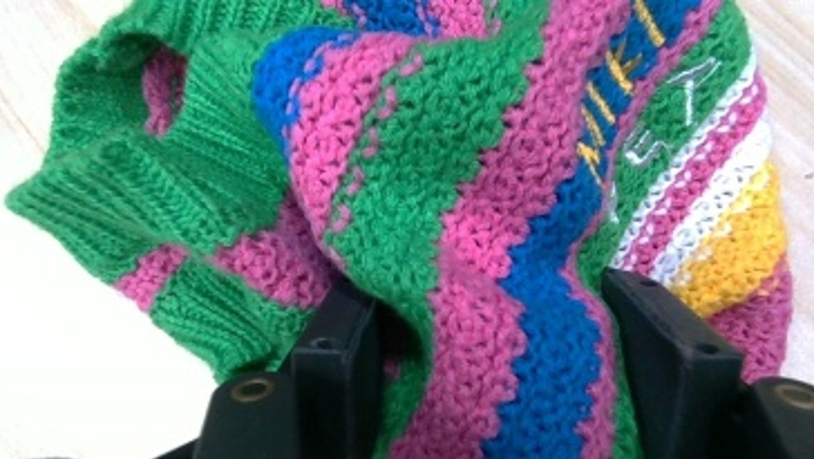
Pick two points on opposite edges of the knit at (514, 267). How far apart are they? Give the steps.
Actual span ≈ 13.0 cm
Edges: (86, 267), (786, 267)
Span in pixels = 786 − 86 = 700 px
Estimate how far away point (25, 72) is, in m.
0.130
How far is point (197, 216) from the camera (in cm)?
8.4
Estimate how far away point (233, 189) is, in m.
0.088
